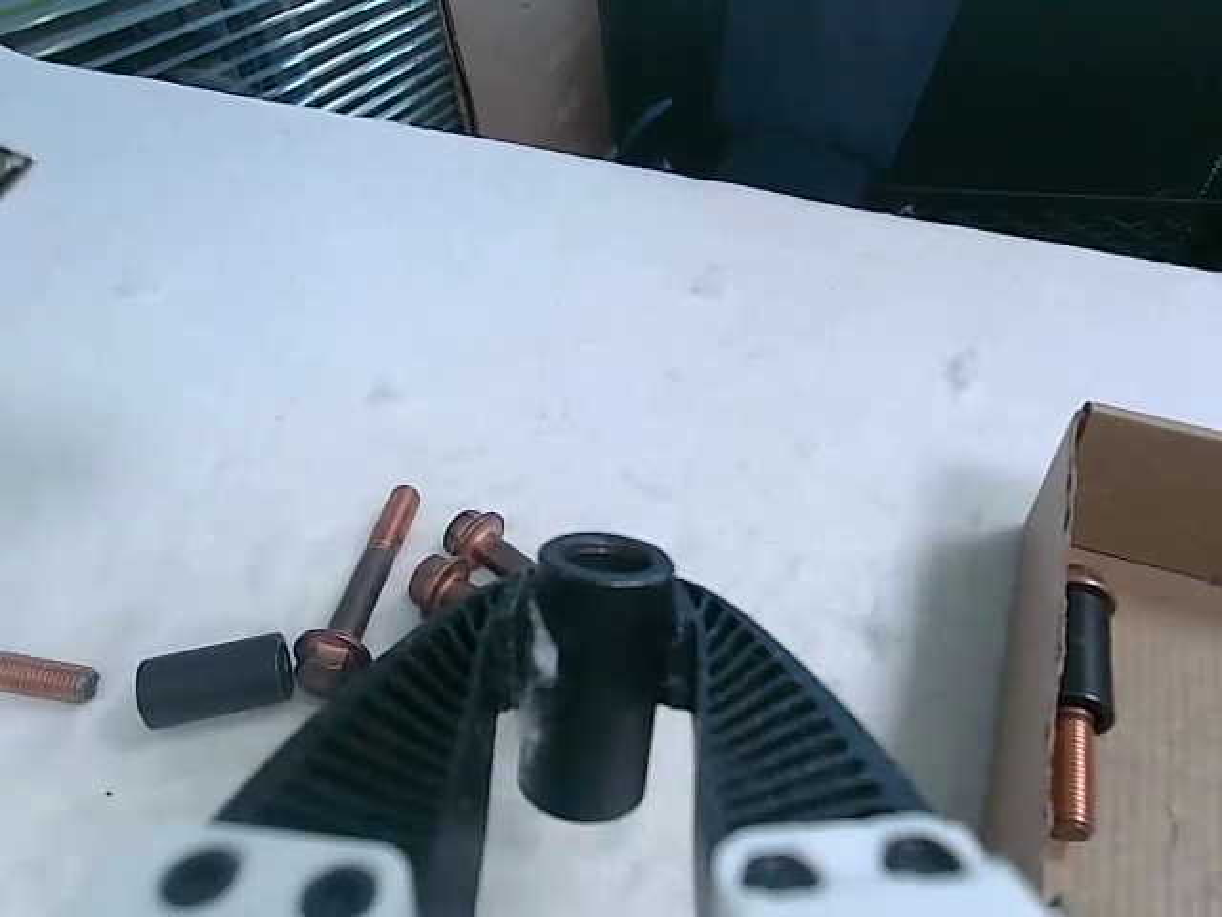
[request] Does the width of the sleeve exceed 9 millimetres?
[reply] yes
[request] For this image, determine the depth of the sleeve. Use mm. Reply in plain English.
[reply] The range from the camera to the sleeve is 125 millimetres.
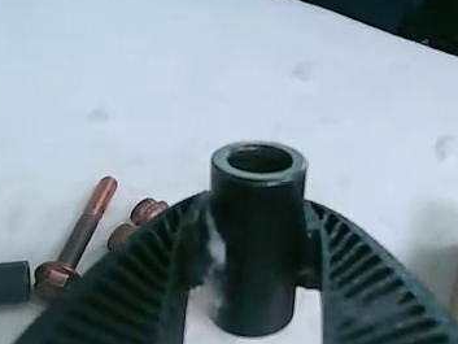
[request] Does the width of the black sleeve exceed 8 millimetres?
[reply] yes
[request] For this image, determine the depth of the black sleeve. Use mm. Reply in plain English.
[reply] The range from the camera to the black sleeve is 119 millimetres.
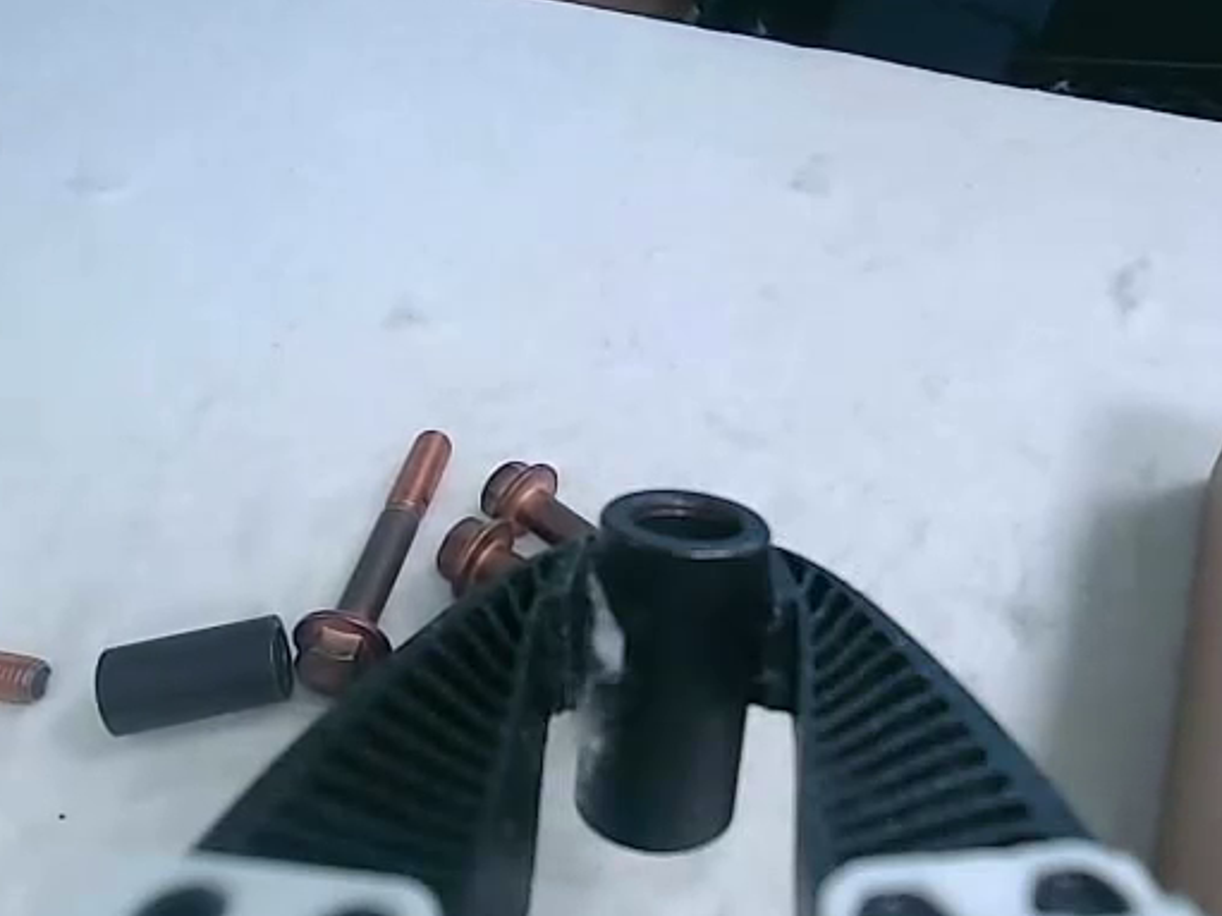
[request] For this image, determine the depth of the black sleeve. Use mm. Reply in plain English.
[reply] The range from the camera to the black sleeve is 125 millimetres.
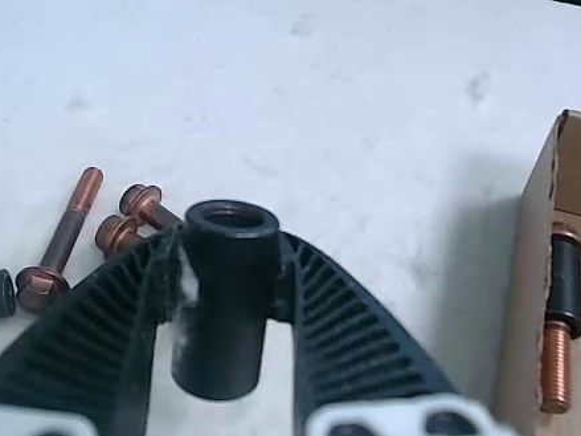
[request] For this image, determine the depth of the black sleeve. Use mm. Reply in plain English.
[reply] The range from the camera to the black sleeve is 124 millimetres.
